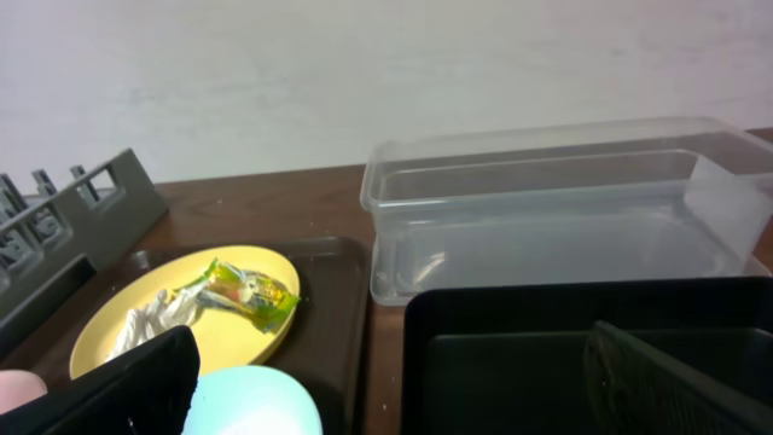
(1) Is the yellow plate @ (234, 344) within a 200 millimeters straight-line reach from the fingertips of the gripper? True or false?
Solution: false
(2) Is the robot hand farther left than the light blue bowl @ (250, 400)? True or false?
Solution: false
